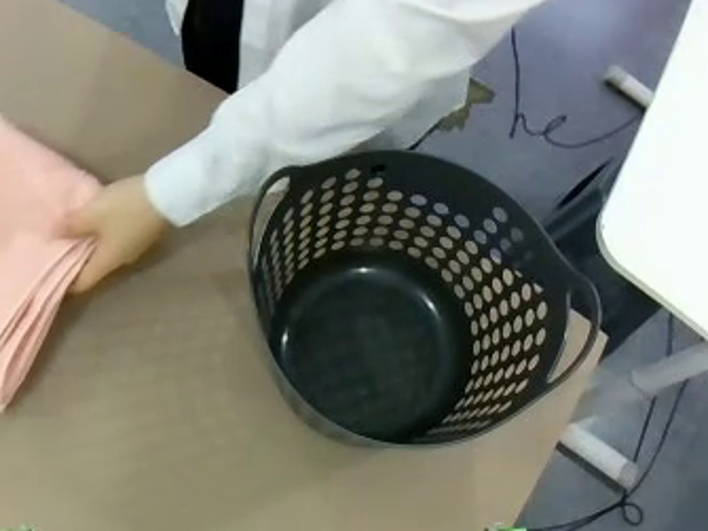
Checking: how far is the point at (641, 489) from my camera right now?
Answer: 170 cm
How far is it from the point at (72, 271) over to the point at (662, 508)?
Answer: 154 cm
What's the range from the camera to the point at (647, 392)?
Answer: 123 cm
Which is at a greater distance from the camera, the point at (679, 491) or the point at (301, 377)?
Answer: the point at (679, 491)
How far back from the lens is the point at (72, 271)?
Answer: 69 cm
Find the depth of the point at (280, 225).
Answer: 62 cm
